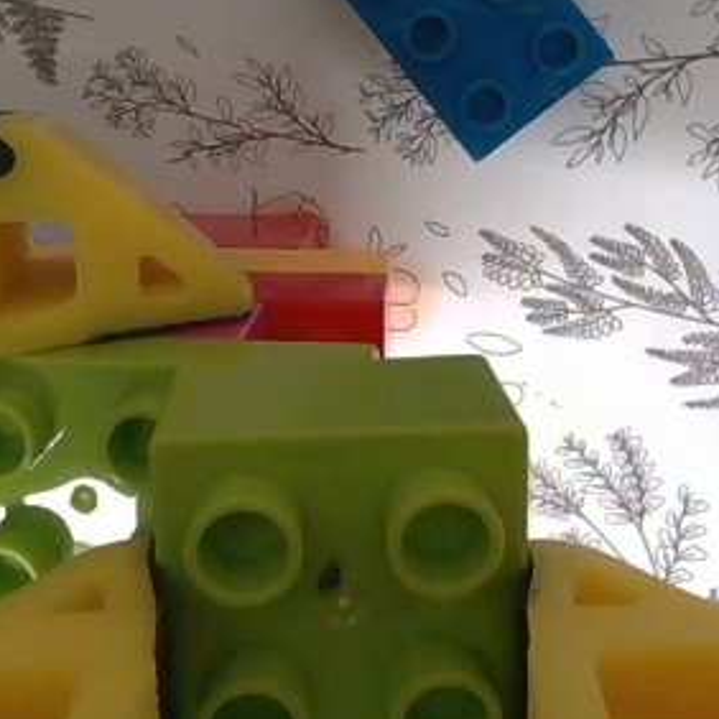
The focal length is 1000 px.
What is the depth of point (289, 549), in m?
0.079
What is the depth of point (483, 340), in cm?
20.8
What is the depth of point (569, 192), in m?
0.201
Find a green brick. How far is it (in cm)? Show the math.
Position in the image: (337, 526)
Endpoints: (159, 563), (526, 563)
Span in the image = 526 - 159 = 367 px
Actual span ≈ 3.0 cm
Depth = focal length × actual span / span in the image = 1000 × 3.0 / 367 = 8.2 cm
